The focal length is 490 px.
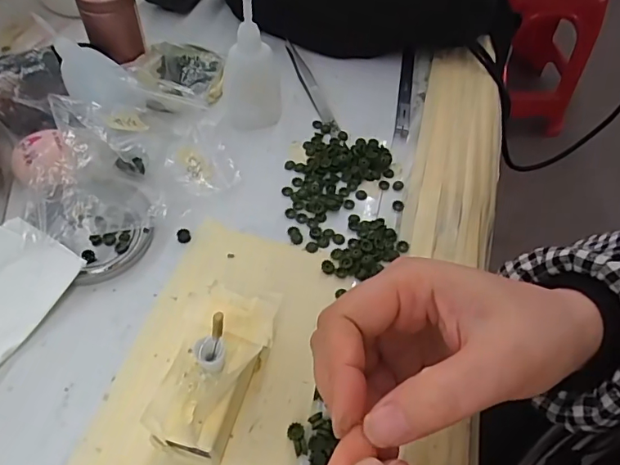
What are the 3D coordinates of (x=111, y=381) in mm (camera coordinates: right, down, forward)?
(-108, 82, 272)

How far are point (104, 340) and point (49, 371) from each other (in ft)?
0.101

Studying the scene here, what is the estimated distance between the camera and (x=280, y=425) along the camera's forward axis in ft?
0.859

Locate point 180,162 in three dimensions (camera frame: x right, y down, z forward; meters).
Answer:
(-0.096, -0.052, 0.366)

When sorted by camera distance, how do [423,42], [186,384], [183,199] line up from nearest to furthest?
[186,384] → [183,199] → [423,42]

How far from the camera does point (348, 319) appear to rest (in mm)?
193

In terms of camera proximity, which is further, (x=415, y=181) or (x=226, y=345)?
(x=415, y=181)

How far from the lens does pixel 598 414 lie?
0.778ft

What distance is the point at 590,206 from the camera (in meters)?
1.433

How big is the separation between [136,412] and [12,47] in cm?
35.7

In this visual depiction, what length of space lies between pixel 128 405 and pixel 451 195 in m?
0.250

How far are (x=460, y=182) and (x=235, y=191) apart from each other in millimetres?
165

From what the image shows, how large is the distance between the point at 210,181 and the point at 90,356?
13.8 centimetres

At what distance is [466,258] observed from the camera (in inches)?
13.33

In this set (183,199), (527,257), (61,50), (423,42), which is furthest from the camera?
(423,42)

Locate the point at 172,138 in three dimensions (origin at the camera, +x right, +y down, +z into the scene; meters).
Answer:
(-0.106, -0.072, 0.378)

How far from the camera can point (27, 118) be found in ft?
1.182

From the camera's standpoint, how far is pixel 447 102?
41.6 cm

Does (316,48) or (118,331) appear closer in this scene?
(118,331)

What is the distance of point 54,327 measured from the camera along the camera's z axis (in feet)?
0.941

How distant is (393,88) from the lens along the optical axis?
437 millimetres

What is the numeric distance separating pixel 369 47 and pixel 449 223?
0.648 ft

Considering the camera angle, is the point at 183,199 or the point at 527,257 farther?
the point at 183,199
